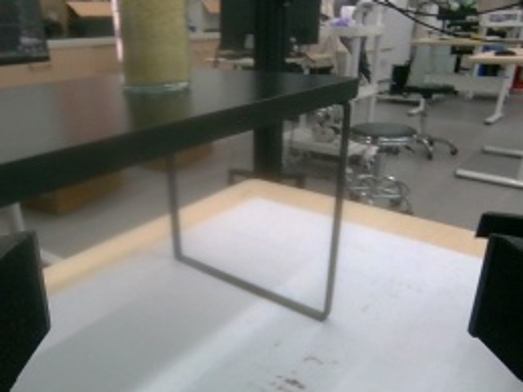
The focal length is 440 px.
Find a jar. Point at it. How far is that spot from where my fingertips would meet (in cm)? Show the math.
Where the fingertips would meet: at (251, 261), depth ≈ 11.4 cm
Jar: at (151, 43), depth ≈ 26.4 cm
Forward = object depth − fingertip depth = 26.4 − 11.4 = 15.0 cm
Right of the fingertips ≈ -4.7 cm
Down from the fingertips ≈ -12.2 cm
Distance = √(forward² + right² + down²) = √(15.0² + (-4.7)² + (-12.2)²) = 19.9 cm
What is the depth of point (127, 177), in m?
2.764
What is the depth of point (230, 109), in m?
0.226
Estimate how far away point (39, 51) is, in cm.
167.4
